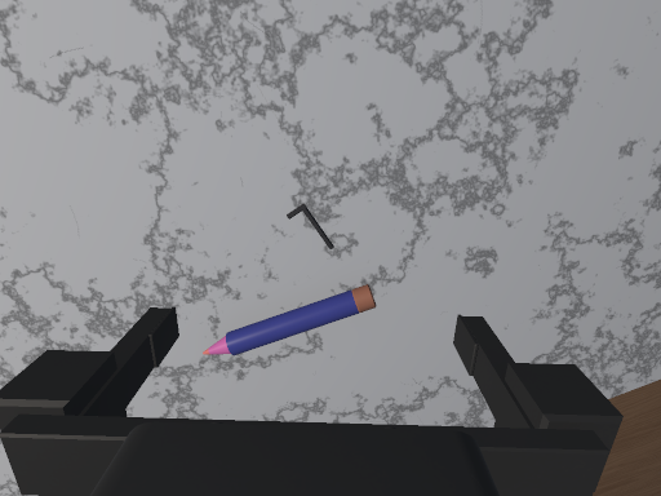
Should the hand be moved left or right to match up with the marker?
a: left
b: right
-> a
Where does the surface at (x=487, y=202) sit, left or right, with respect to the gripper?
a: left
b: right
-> b
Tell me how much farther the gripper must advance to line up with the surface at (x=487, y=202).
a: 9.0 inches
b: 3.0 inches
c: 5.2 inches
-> c
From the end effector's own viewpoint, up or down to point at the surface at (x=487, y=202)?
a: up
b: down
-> a
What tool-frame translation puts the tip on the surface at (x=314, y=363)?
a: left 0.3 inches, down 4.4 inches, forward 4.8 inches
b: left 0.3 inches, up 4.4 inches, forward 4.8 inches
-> a
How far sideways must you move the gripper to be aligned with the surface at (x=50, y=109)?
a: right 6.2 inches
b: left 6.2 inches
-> b
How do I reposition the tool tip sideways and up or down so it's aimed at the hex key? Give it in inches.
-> left 0.3 inches, up 0.1 inches
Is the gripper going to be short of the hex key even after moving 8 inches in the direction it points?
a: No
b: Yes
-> a
